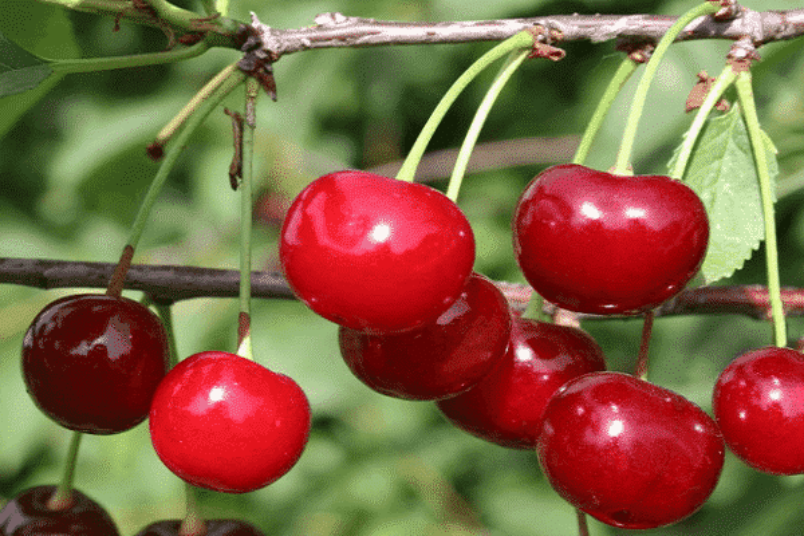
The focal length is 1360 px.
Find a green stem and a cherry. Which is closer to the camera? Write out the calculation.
Green stem: pixel (767, 201), depth ≈ 16.6 cm
Cherry: pixel (609, 239), depth ≈ 14.3 cm
Depths: 14.3 < 16.6
Answer: cherry
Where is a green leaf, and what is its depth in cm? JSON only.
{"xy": [729, 192], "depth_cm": 17.5}
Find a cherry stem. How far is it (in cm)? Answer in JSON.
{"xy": [245, 220], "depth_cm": 16.1}
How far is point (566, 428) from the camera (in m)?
0.15
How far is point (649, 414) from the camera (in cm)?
15.0
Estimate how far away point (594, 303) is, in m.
0.15
